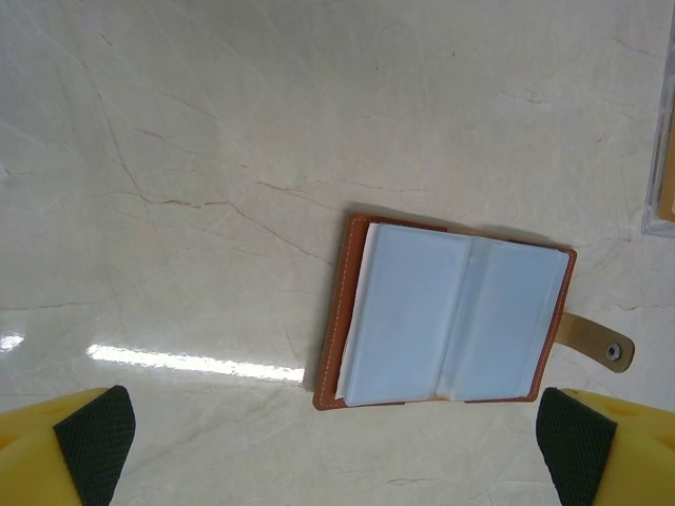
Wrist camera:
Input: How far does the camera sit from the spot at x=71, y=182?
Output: Around 0.163 m
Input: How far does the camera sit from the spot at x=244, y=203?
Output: Around 0.188 m
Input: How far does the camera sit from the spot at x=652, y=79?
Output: Around 0.250 m
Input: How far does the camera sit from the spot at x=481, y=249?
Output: Around 0.225 m
